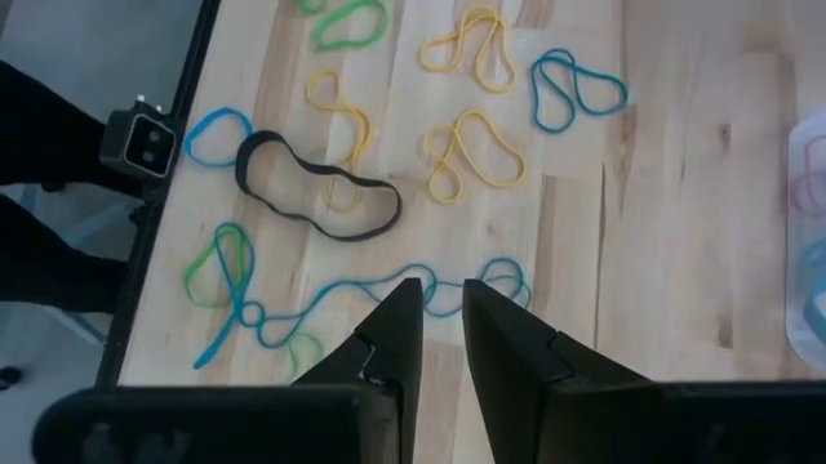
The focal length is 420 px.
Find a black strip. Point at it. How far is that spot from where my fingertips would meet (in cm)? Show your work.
Where the fingertips would meet: pixel (450, 301), depth: about 10.9 cm
Black strip: pixel (262, 137), depth: about 36.5 cm
Ahead = object depth - fingertip depth = 36.5 - 10.9 = 25.6 cm
Right of the fingertips: about -13.9 cm
Down from the fingertips: about -9.9 cm
Distance = sqrt(ahead^2 + right^2 + down^2) = sqrt(25.6^2 + (-13.9)^2 + (-9.9)^2) = 30.8 cm
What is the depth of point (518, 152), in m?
0.328
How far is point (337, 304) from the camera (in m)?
0.324
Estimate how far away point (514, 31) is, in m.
0.352
